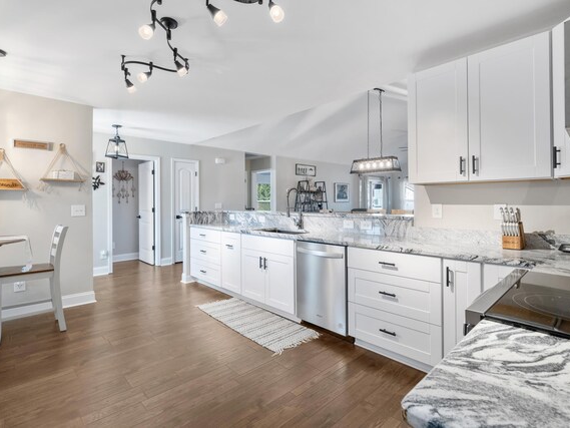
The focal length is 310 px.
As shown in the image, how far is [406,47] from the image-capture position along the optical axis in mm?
2325

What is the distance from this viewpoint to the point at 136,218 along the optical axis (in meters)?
6.65

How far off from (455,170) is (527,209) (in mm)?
570

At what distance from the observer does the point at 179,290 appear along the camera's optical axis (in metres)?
4.26

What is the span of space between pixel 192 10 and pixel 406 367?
2760 mm

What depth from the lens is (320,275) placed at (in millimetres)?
2693

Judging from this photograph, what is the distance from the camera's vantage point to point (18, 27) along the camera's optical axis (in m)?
2.14

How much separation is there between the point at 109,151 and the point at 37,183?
5.72 feet

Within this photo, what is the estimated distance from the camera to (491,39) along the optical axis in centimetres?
217

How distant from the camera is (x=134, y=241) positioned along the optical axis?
664cm

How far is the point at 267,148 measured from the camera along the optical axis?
6.99 meters

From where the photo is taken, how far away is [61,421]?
1722mm

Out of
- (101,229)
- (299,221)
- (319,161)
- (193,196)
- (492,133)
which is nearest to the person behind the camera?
(492,133)

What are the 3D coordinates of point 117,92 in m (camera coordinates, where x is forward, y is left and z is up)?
(3.37, 1.79, 1.30)

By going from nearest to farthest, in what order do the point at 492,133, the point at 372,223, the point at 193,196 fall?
the point at 492,133
the point at 372,223
the point at 193,196

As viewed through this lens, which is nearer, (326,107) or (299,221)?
(299,221)

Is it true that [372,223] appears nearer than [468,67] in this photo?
No

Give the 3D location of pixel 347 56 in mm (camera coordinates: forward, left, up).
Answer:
(2510, -511, 1287)

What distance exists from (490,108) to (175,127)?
4.21 meters

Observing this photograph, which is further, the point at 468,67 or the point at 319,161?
the point at 319,161

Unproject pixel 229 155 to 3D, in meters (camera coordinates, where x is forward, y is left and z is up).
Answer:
(6.74, 1.19, 1.26)

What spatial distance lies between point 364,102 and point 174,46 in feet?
13.0

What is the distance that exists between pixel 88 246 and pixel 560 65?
15.2 ft
